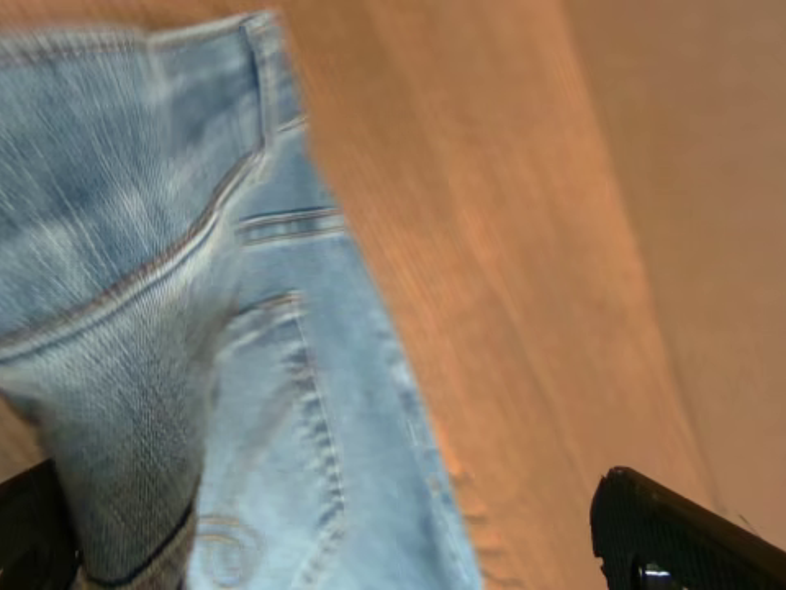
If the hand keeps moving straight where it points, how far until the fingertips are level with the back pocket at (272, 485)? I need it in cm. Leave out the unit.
10.5
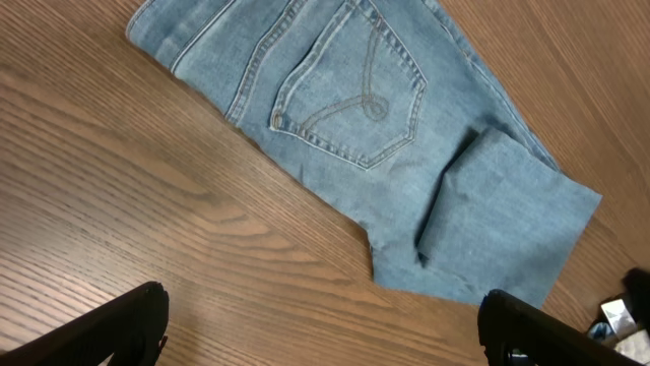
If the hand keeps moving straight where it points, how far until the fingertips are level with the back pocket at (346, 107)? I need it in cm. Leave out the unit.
25.2
